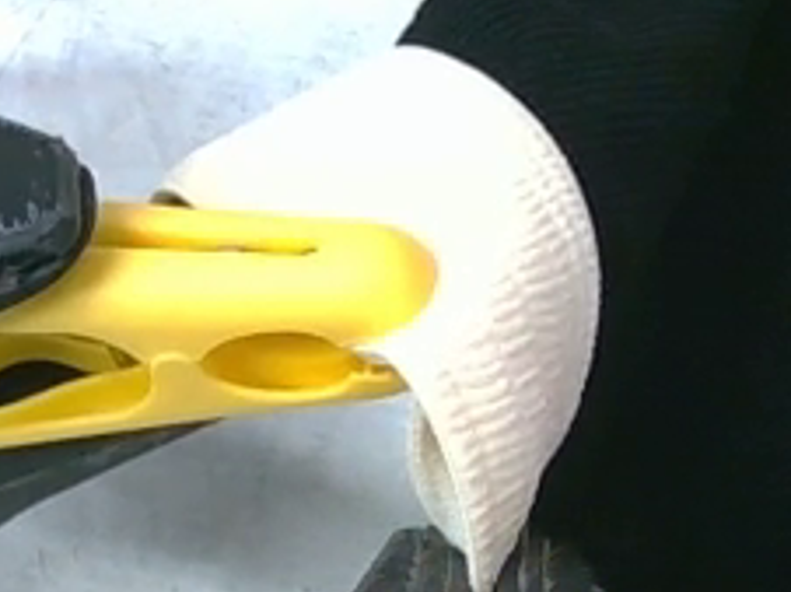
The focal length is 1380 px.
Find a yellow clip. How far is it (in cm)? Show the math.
Position in the image: (197, 317)
Edges: (161, 207), (191, 423)
Size in pixels = √((191 − 161)² + (423 − 207)²) = 218 px
Actual size ≈ 2.2 cm
Depth = focal length × actual size / size in pixels = 1380 × 2.2 / 218 = 13.9 cm
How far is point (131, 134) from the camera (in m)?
0.295
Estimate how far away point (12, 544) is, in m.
0.274
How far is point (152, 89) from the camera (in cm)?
29.6
